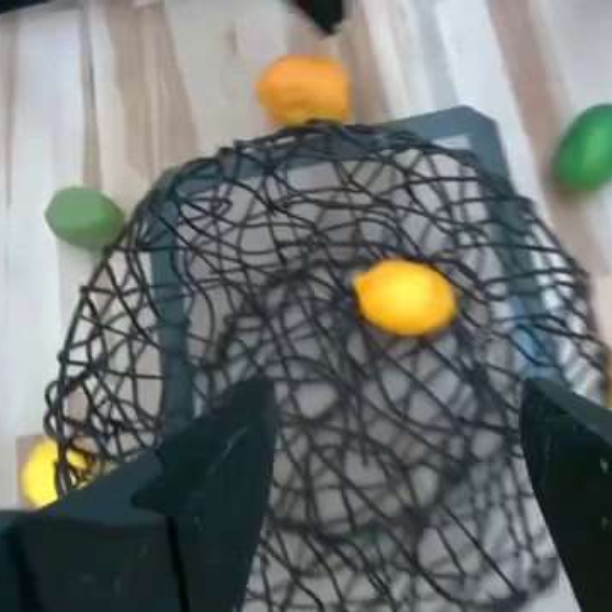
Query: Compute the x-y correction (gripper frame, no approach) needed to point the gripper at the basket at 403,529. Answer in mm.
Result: right 28 millimetres, down 218 millimetres
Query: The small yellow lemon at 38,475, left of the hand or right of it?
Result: left
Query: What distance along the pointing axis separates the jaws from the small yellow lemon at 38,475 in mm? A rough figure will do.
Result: 215 millimetres
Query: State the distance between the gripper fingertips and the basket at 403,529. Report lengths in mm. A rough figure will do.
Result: 301 millimetres
